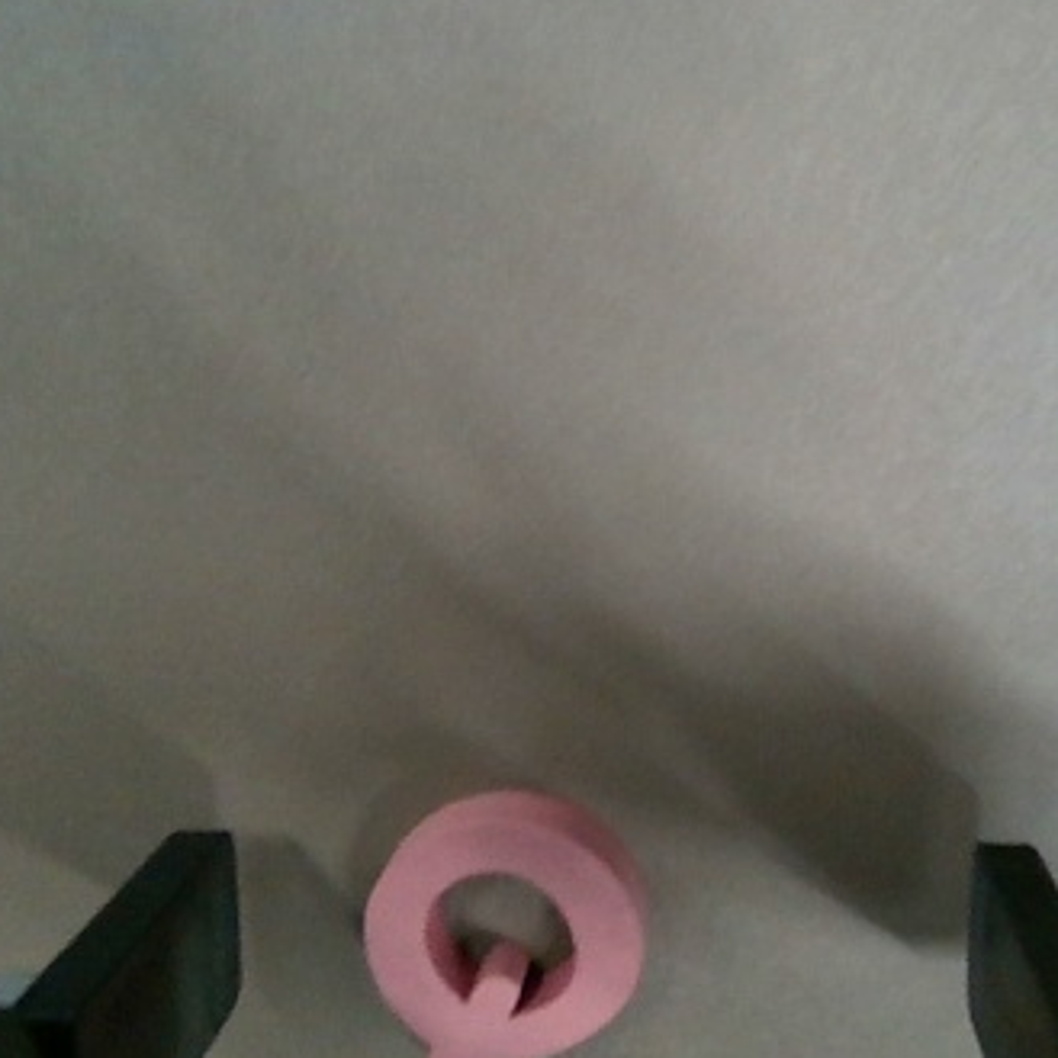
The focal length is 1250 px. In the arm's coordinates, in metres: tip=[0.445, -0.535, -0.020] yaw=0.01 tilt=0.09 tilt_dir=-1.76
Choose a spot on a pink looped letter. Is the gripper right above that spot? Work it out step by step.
Pink looped letter: pixel (503, 934)
Where the gripper would land: (607, 903)
Error right in the image ≈ -0.012 m
Error up in the image ≈ 0.002 m
Image right, in the arm's axes = (cos(yaw), sin(yaw)) = (cos(0.01), sin(0.01)) = (1.000, 0.010)
Image up, in the arm's axes = (-sin(yaw), cos(yaw)) = (-0.010, 1.000)
Move = error right × image right + error up × image up = -0.012 × (1.000, 0.010) + 0.002 × (-0.010, 1.000) = (-0.012, 0.002) m
New position = tip + move = (0.445, -0.535) + (-0.012, 0.002) = (0.433, -0.533) m
Distance to move = √((-0.012)² + 0.002²) = 0.012 m
Lined up (within 0.02 m)? 0.012 < 0.02, so yes
